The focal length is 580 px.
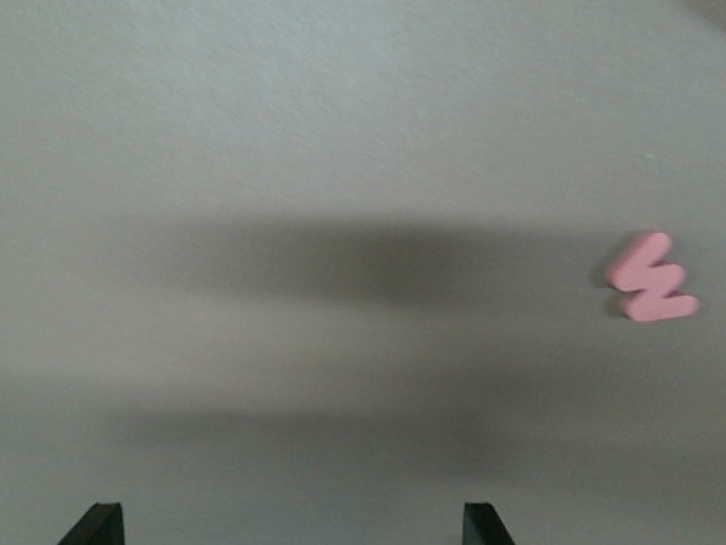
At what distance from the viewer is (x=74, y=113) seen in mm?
206

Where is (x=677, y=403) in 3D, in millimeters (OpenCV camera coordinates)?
(129, 54, 240)

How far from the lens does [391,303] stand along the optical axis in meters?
0.226

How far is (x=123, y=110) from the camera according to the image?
0.678ft

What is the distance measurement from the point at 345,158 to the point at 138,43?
0.273ft

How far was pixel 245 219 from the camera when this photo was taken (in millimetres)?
217

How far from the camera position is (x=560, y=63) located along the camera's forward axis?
208mm

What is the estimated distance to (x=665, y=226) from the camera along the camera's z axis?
0.223m

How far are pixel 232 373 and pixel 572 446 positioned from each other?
145 mm

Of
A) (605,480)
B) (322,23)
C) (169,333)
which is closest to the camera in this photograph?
(322,23)

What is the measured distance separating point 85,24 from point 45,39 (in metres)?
0.016

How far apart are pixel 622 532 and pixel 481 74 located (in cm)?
20.3

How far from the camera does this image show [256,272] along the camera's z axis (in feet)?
0.727

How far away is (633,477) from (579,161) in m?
0.137

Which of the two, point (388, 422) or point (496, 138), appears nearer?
point (496, 138)

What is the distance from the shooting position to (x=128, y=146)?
20.9cm

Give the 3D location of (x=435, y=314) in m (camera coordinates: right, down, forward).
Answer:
(0.028, 0.017, 0.228)

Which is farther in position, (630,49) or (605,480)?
(605,480)

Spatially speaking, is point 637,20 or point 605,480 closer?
point 637,20

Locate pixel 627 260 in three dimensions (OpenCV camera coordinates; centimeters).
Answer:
(9.7, -0.4, 21.8)

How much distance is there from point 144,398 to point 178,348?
2.8 centimetres

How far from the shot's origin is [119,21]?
200 millimetres

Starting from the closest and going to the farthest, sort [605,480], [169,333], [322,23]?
[322,23]
[169,333]
[605,480]
